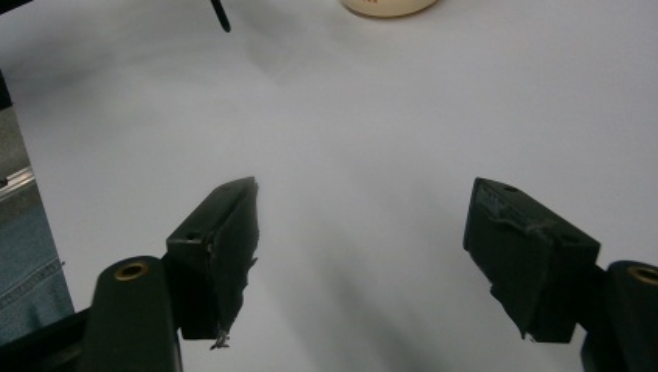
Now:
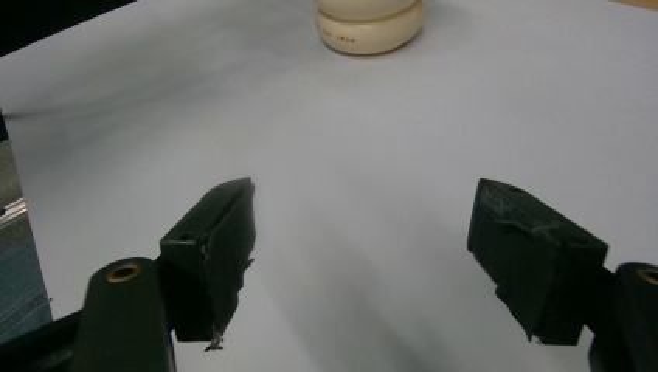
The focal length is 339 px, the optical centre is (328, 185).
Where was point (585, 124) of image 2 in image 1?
[625, 93]
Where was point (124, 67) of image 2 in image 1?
[129, 30]
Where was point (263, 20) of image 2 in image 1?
out of view
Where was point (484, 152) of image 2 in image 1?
[516, 121]
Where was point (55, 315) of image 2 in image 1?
[68, 283]
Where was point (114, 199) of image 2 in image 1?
[125, 166]
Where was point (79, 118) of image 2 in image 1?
[84, 83]
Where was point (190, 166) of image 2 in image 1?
[203, 133]
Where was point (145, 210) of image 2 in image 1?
[158, 177]
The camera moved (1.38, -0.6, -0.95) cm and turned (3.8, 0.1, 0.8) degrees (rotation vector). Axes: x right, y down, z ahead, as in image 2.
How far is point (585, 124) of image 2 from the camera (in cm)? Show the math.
In image 1: (625, 93)
Lens distortion: small
Without the rotation = (625, 93) rotated by (-3.8, -0.1, -0.8) degrees = (618, 113)
Shift in x = 618 - 585 = 33 px
Pixels from centre = 618 - 328 = 290 px
Depth = (focal length × move right - pixels from centre × move ahead) / shift = (339 × 1.38 - 290 × (-0.95)) / 33 = (467.82 - (-275.5)) / 33 = 743.32 / 33 = 22.5 cm
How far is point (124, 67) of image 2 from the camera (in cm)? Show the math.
In image 1: (129, 30)
Lens distortion: small
Without the rotation = (129, 30) rotated by (-3.8, -0.1, -0.8) degrees = (132, 59)
Shift in x = 132 - 124 = 8 px, too small to triangulate
Depth by eye ≈ 36.9 cm
